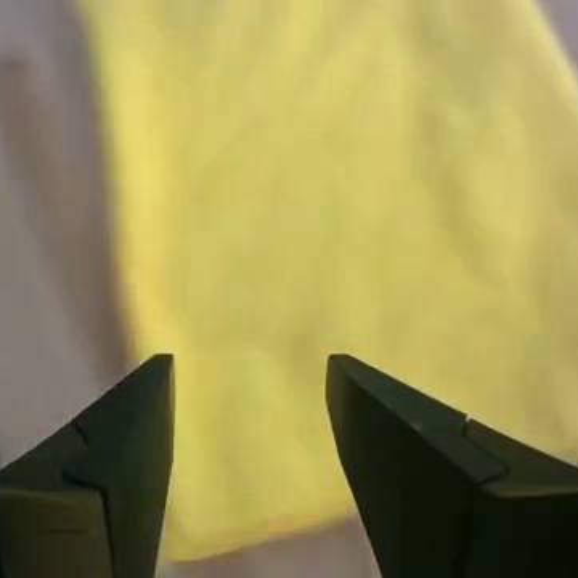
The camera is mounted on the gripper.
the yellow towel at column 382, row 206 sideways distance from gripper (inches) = right by 2
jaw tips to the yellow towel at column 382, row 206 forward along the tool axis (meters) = 0.11
